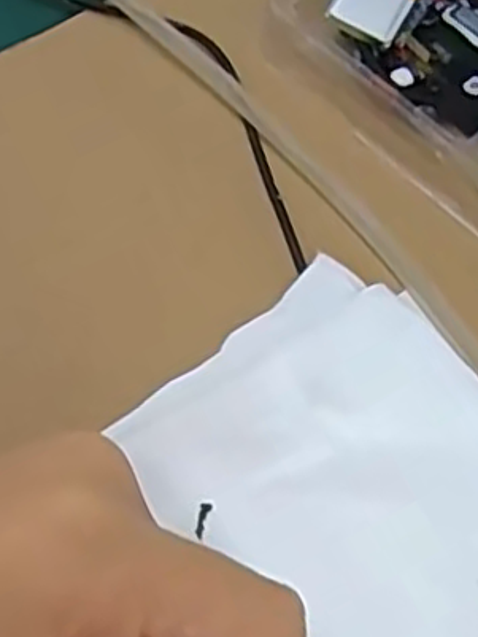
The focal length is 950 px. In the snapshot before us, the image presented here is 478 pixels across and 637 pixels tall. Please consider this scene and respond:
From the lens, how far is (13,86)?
288 mm

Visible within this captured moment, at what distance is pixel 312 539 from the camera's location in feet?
0.75

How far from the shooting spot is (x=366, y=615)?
223 millimetres

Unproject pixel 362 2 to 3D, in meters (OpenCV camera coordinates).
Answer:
(0.037, -0.093, 0.274)

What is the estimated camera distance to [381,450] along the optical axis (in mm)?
234

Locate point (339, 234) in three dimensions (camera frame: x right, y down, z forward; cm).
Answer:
(2.8, -2.4, 26.9)

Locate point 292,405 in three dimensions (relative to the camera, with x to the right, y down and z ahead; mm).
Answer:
(13, 21, 238)

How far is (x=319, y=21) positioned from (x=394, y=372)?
0.368 feet

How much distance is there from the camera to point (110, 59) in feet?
0.96

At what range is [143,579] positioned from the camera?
0.16m

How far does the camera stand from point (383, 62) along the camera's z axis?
0.28 m

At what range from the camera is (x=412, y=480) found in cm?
23.1

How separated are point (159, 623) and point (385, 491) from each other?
0.273 feet

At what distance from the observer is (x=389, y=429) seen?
235 millimetres
